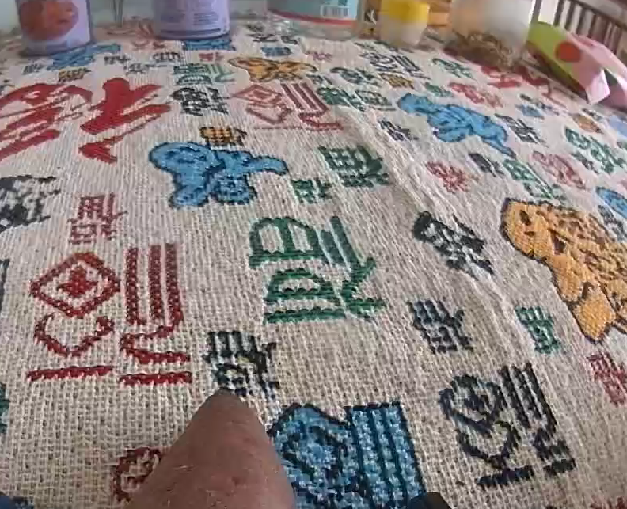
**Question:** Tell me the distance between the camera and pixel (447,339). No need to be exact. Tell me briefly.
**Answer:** 15cm from the camera.

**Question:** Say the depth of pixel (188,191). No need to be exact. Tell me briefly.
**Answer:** About 20cm from the camera.

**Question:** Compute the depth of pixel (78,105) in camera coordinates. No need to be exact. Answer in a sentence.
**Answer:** It's about 26cm away.

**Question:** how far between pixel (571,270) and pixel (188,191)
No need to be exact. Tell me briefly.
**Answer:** 17cm

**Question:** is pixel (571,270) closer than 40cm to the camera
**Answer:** yes

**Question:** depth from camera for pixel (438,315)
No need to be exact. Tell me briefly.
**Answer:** Looks like 16cm.

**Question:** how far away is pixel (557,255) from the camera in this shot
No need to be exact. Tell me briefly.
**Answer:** Depth: 21cm.

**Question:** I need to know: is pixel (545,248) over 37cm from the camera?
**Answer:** no

